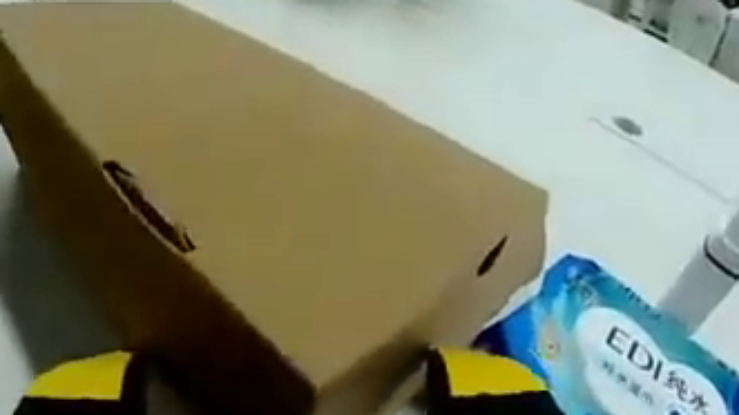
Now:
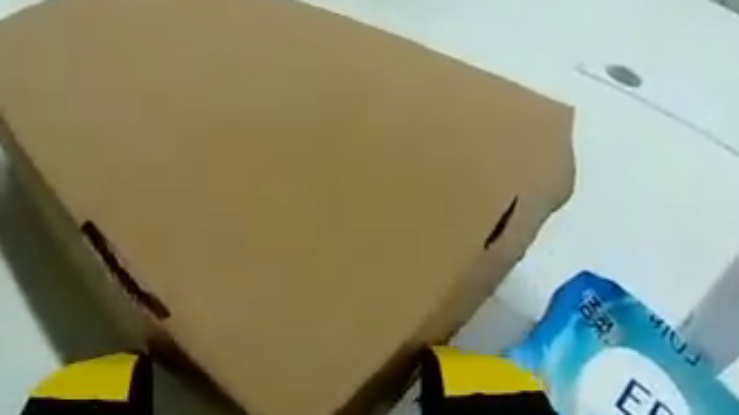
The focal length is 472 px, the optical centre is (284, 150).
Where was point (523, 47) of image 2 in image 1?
[547, 97]
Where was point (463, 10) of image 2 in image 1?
[498, 60]
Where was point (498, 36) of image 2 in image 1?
[527, 85]
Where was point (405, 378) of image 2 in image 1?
on the gripper
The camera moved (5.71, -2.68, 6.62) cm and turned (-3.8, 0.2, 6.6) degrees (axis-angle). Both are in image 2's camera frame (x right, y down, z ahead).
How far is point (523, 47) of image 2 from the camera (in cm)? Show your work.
In image 1: (547, 97)
Lens distortion: too large to triangulate
Estimated depth ≈ 38.7 cm
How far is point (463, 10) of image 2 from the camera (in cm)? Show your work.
In image 1: (498, 60)
Lens distortion: too large to triangulate
Estimated depth ≈ 45.4 cm
